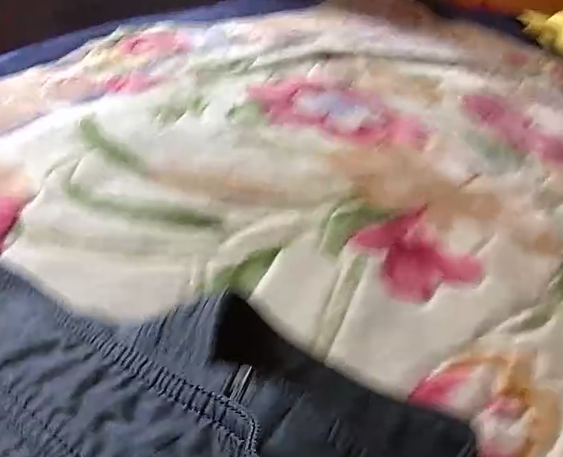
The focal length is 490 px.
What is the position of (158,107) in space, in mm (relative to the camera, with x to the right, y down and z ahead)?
(-139, -147, 564)

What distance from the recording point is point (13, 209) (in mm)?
371

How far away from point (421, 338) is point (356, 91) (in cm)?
47.8

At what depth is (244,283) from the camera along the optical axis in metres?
0.334

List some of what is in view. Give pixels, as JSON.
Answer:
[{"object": "elastic waistband", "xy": [140, 383]}]

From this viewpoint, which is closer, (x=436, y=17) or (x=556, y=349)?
(x=556, y=349)

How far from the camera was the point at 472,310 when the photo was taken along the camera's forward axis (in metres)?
0.352

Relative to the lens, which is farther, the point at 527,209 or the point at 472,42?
the point at 472,42

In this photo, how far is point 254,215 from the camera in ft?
1.322

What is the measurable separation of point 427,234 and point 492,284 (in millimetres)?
73

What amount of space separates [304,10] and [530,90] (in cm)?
55.9

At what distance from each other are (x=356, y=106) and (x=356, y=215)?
0.904 ft

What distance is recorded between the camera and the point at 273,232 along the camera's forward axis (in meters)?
0.389

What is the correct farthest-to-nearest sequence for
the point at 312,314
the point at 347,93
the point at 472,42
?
the point at 472,42 > the point at 347,93 > the point at 312,314

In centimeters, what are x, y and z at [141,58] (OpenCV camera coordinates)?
(-20.5, -27.1, 71.6)

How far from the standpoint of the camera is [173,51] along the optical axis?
749 mm

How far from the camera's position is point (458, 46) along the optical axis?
1143 millimetres

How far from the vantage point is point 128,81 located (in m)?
0.630
